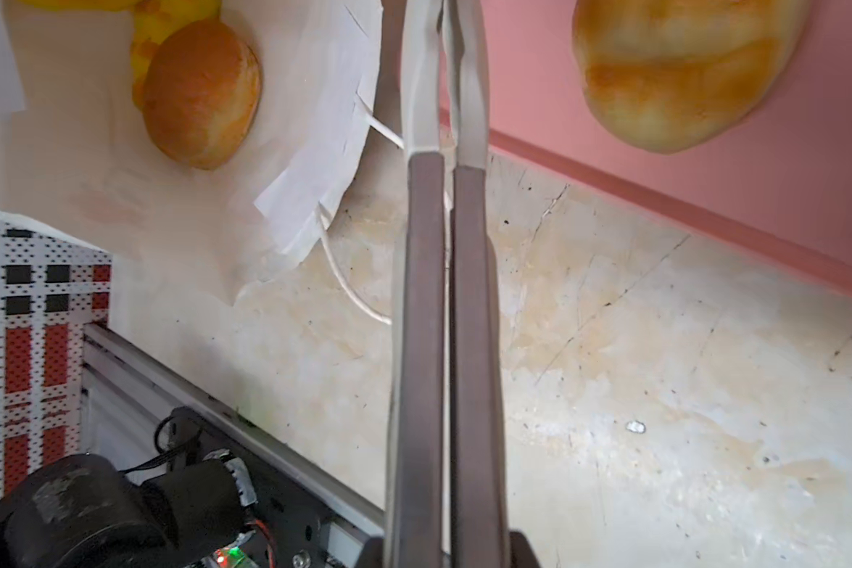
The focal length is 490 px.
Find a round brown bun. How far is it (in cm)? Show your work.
Pixel: (204, 72)
Edge pixels: (148, 73), (254, 110)
Size in pixels = sqrt((254 - 148)**2 + (110 - 73)**2) = 112 px
Physical size ~ 7.3 cm
Depth = focal length * physical size / size in pixels = 490 * 7.3 / 112 = 31.9 cm
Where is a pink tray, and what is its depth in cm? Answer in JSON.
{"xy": [851, 184], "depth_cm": 17.1}
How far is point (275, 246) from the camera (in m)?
0.287
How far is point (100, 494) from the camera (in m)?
0.286
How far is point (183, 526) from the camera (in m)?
0.324
